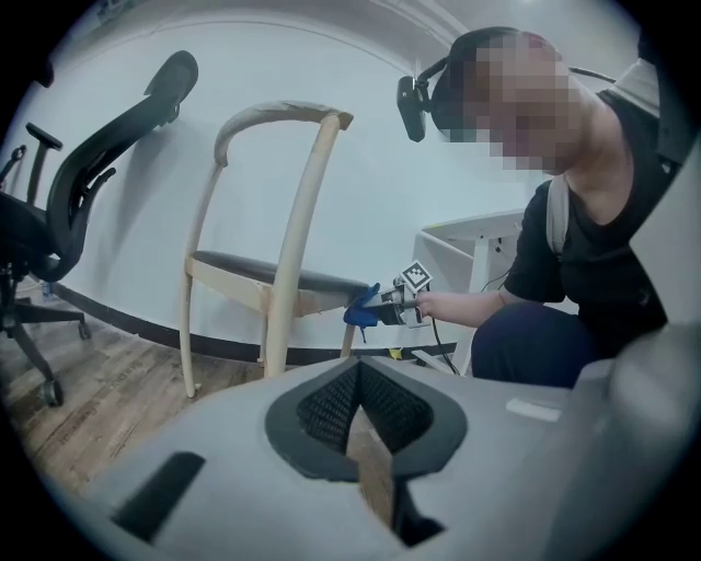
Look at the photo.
Tell me which of the spot at pixel (411,180) and the spot at pixel (335,210) sits nearer to the lens. Reply in plain English.

The spot at pixel (335,210) sits closer.

30 centimeters: is the spot at pixel (346,332) farther than that from the camera?

yes

How much more distant than the spot at pixel (243,219) is the spot at pixel (448,245) (centimeters)? Reply in plain English.

It's 43.7 centimeters deeper.

